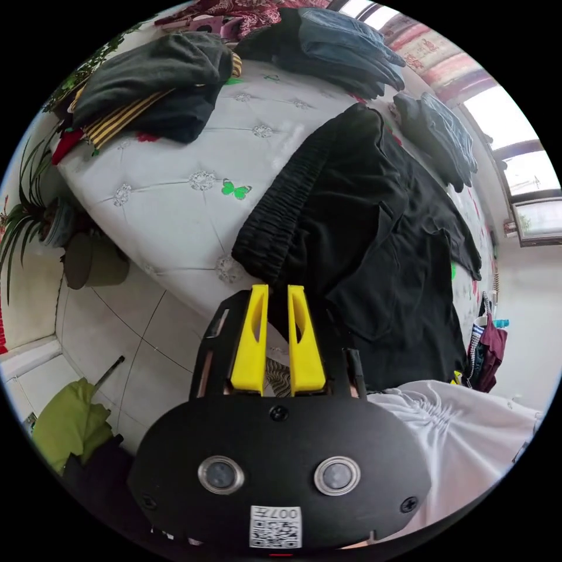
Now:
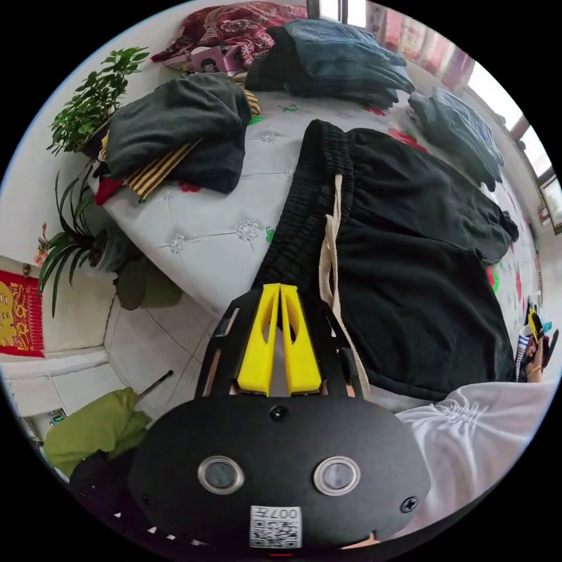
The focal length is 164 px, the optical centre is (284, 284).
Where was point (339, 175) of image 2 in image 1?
moved
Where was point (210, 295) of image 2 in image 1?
[154, 256]
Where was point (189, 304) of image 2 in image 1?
[137, 279]
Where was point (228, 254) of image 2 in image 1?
[176, 206]
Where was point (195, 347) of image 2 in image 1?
[145, 329]
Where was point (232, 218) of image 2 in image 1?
[187, 167]
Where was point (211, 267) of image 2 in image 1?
[155, 220]
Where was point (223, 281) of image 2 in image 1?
[167, 236]
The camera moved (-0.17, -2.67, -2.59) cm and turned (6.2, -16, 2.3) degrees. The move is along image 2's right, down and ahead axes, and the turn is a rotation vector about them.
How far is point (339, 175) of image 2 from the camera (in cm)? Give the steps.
Same point in image 1: it moved, so can't triangulate
Estimated depth ≈ 20.7 cm
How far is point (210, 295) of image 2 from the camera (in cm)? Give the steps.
Same point in image 1: (154, 256)
Lens distortion: too large to triangulate
Estimated depth ≈ 21.5 cm
